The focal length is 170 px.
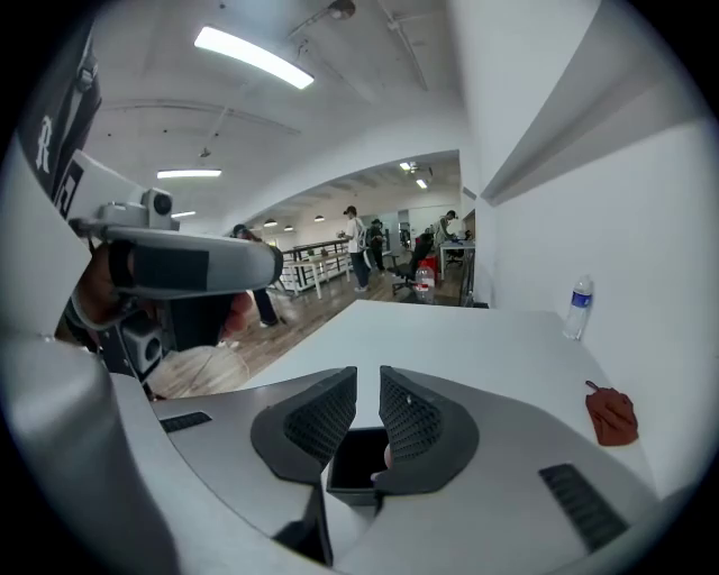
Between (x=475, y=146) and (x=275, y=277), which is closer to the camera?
(x=275, y=277)

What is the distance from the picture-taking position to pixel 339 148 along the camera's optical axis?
2171 millimetres

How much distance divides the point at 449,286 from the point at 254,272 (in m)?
3.134

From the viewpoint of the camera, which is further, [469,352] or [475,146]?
[475,146]

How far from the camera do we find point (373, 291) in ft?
10.784

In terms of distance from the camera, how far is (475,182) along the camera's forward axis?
1.563 m

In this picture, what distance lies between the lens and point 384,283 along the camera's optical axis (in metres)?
3.637

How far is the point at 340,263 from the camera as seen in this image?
15.641ft

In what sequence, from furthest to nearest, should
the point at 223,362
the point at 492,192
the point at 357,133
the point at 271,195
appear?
the point at 271,195
the point at 357,133
the point at 223,362
the point at 492,192

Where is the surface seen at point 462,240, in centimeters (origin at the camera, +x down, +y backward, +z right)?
(-97.1, -337.8, 217.8)

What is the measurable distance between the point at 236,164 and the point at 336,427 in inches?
205.91

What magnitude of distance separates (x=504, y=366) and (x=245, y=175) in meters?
5.251

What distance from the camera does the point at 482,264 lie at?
1.805 m

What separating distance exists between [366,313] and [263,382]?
496mm

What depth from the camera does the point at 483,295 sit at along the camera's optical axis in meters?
1.905

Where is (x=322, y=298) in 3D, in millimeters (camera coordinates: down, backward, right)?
(265, -3251, -802)

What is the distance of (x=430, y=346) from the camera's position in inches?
19.53

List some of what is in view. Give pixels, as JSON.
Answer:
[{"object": "marker", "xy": [388, 457]}, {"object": "pen holder", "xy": [351, 456]}]
